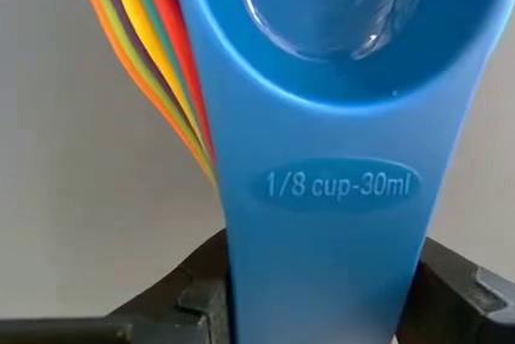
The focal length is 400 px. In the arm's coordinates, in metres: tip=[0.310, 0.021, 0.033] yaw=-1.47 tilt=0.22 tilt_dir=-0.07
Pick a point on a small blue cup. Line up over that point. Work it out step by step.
Small blue cup: at (363, 4)
Where the gripper would land: (325, 241)
Offset right in the picture ~ 0.001 m
Offset up in the picture ~ 0.054 m
Picture right, in the arm's axes = (cos(yaw), sin(yaw)) = (cos(-1.47), sin(-1.47)) = (0.101, -0.995)
Picture up, in the arm's axes = (-sin(yaw), cos(yaw)) = (0.995, 0.101)
Move = offset right * picture right + offset up * picture up = 0.001 * (0.101, -0.995) + 0.054 * (0.995, 0.101) = (0.054, 0.004) m
Target = tip + move = (0.310, 0.021) + (0.054, 0.004) = (0.364, 0.025) m
Length of the move = sqrt(0.054**2 + 0.004**2) = 0.054 m
Already lined up (within 0.02 m)? 0.054 >= 0.02, so no
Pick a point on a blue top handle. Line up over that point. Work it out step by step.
Blue top handle: at (314, 260)
Where the gripper would land: (325, 241)
Offset right in the picture ~ -0.007 m
Offset up in the picture ~ 0.008 m (as if seen from straight overhead; perspective puts the point's pixel below the landing spot)
Picture right, in the arm's axes = (cos(yaw), sin(yaw)) = (cos(-1.47), sin(-1.47)) = (0.101, -0.995)
Picture up, in the arm's axes = (-sin(yaw), cos(yaw)) = (0.995, 0.101)
Move = offset right * picture right + offset up * picture up = -0.007 * (0.101, -0.995) + 0.008 * (0.995, 0.101) = (0.007, 0.008) m
Target = tip + move = (0.310, 0.021) + (0.007, 0.008) = (0.317, 0.029) m
Length of the move = sqrt(0.007**2 + 0.008**2) = 0.011 m
Already lined up (within 0.02 m)? 0.011 < 0.02, so yes
